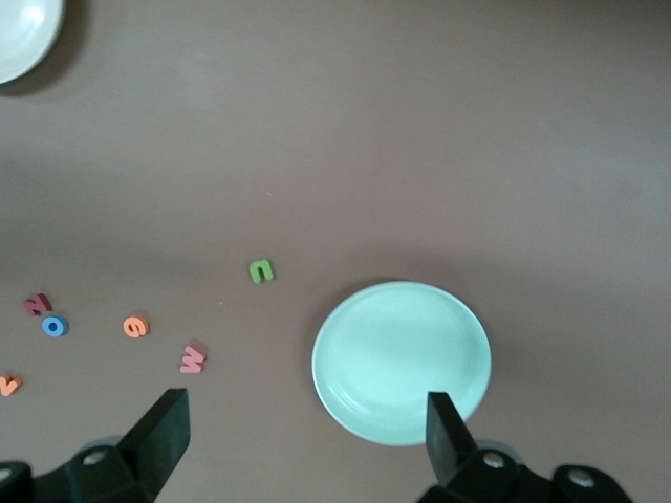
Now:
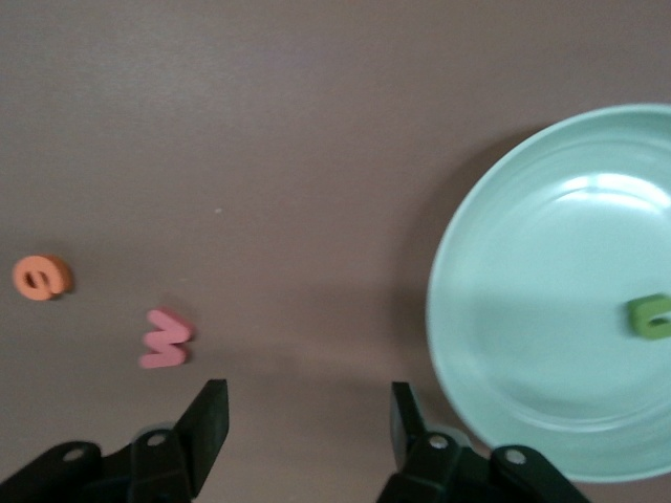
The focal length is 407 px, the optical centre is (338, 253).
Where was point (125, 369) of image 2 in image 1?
[172, 371]
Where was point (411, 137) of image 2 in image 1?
[313, 279]
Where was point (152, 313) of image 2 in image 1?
[186, 347]
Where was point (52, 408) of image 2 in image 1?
[136, 386]
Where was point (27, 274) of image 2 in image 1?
[129, 325]
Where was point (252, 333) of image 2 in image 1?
[234, 360]
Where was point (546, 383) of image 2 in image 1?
[373, 396]
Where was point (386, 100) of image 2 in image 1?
[301, 261]
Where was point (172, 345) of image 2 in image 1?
[195, 363]
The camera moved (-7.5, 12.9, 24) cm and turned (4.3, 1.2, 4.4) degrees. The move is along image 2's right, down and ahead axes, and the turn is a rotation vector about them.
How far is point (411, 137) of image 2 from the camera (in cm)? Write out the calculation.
Match in image 1: (313, 279)
Lens distortion: small
With the camera's turn undone = (313, 279) rotated by (-4.3, -1.2, -4.4) degrees = (307, 312)
Parallax in y = 312 - 137 = 175 px
Pixels from centre = 312 - 253 = 59 px
Depth = (focal length · move down - pixels from centre · move ahead) / parallax = (407 · 12.9 - 59 · 24) / 175 = (5250.3 - 1416) / 175 = 3834.3 / 175 = 21.9 cm
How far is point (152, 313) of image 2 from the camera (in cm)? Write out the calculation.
Match in image 1: (186, 347)
Lens distortion: small
With the camera's turn undone = (186, 347) rotated by (-4.3, -1.2, -4.4) degrees = (182, 393)
Parallax in y = 393 - 313 = 80 px
Pixels from centre = 393 - 253 = 140 px
Depth = (focal length · move down - pixels from centre · move ahead) / parallax = (407 · 12.9 - 140 · 24) / 80 = (5250.3 - 3360) / 80 = 1890.3 / 80 = 23.6 cm
